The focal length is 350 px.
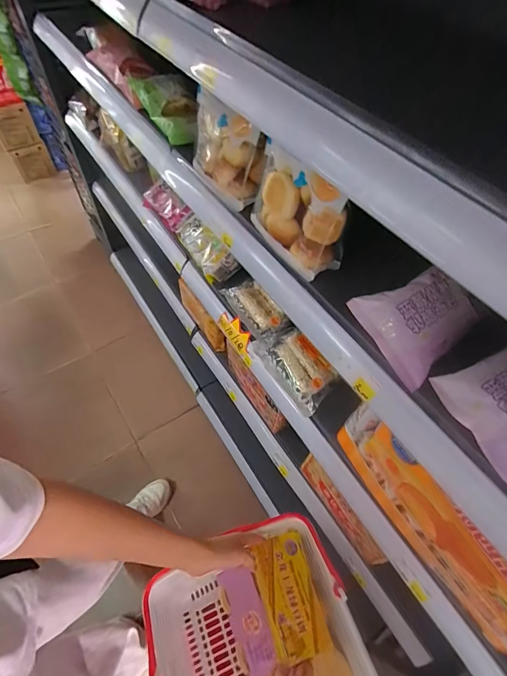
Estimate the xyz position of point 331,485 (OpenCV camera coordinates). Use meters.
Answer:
(0.156, 0.296, 0.698)

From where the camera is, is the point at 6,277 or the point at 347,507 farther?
the point at 6,277

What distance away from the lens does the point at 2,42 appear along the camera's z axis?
41.13 inches

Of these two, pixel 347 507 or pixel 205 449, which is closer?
pixel 347 507

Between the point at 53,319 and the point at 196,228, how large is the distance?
3.781 ft

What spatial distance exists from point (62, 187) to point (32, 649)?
6.602 ft

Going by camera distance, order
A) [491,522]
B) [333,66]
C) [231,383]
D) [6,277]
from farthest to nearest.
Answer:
[6,277], [231,383], [333,66], [491,522]

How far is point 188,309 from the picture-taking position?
1.00 metres

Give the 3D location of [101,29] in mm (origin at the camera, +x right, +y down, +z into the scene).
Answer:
(-321, -650, 735)

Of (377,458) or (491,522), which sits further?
(377,458)

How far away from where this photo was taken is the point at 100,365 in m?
1.47

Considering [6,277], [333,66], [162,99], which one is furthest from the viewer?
[6,277]

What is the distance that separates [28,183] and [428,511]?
2.31 meters

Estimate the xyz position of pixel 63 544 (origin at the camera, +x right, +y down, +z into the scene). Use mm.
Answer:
(-192, 208, 351)

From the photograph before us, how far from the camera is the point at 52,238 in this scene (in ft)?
5.49

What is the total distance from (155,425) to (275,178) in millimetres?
1100

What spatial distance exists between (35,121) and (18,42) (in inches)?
32.96

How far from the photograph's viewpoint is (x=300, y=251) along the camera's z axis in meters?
0.44

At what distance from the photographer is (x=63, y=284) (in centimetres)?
157.3

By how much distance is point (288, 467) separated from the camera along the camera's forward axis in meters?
0.82

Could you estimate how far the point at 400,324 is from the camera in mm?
368

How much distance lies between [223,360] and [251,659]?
60.3 cm

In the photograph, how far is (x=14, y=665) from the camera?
1.305ft
